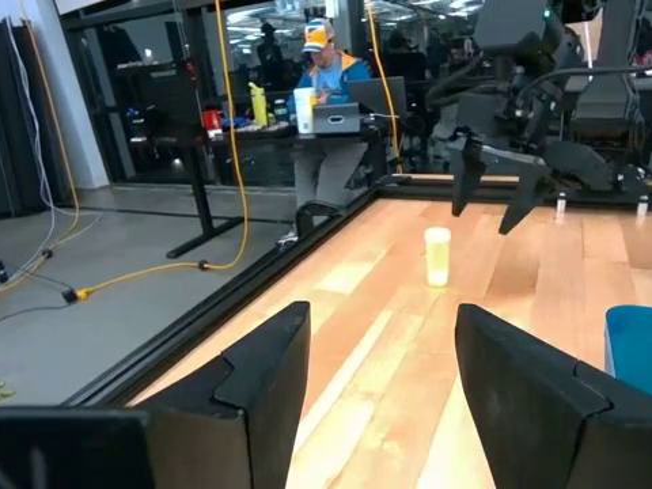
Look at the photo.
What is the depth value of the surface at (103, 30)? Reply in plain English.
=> I'd estimate 3.90 m.
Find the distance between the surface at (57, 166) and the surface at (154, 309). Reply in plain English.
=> They're about 2.69 m apart.
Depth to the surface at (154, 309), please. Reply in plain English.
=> 2.35 m or so.
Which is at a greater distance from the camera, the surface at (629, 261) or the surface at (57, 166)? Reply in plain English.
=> The surface at (57, 166) is deeper.
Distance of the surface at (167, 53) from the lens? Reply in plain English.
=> Somewhere near 3.75 m.
